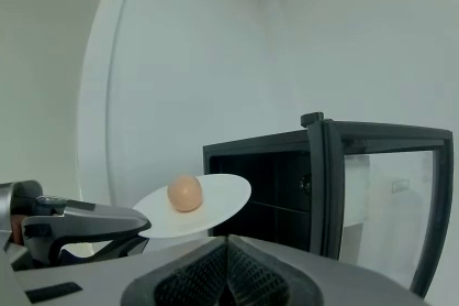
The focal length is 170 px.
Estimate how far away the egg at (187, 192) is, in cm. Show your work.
Physical size ~ 3.3 cm
Edge pixels: (171, 201), (200, 186)
Apparent size = sqrt((200 - 171)**2 + (201 - 186)**2) = 33 px
Depth = focal length * physical size / apparent size = 170 * 3.3 / 33 = 17.0 cm
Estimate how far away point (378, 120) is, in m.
0.57
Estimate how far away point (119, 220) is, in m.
0.12
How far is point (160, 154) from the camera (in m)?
0.61
